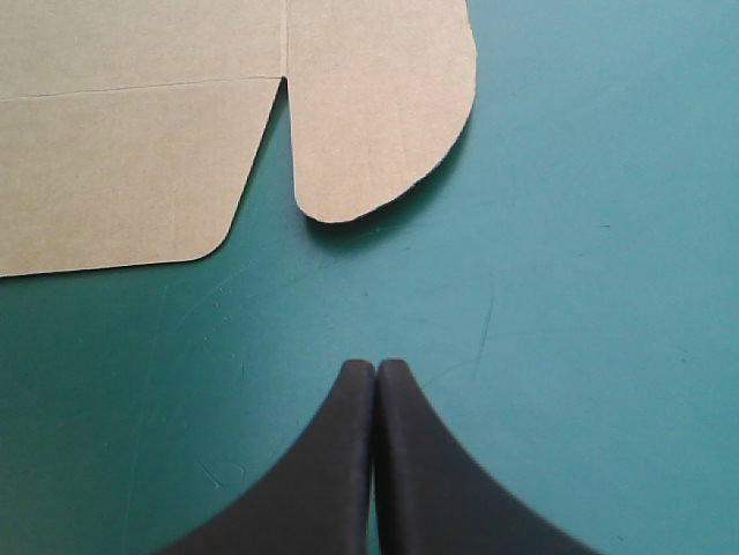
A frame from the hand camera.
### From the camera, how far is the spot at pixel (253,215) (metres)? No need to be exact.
0.25 m

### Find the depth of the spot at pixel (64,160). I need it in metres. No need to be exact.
0.27 m

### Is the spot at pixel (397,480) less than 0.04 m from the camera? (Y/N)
N

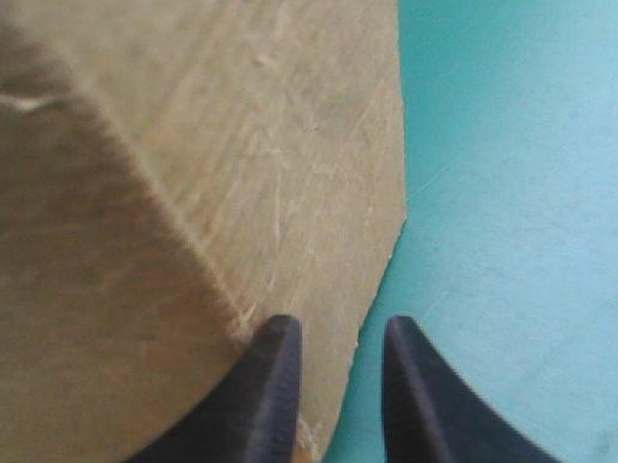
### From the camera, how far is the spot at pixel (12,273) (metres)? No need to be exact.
0.09 m

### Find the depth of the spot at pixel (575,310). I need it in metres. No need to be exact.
0.21 m

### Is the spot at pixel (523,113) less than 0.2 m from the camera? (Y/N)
N

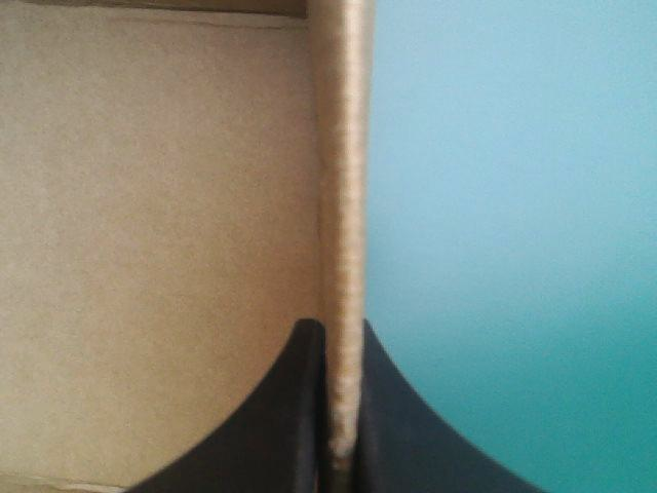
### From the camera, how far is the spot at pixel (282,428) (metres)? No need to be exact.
0.07 m

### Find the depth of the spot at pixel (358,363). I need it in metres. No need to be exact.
0.09 m

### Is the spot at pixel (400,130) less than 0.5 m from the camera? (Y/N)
Y

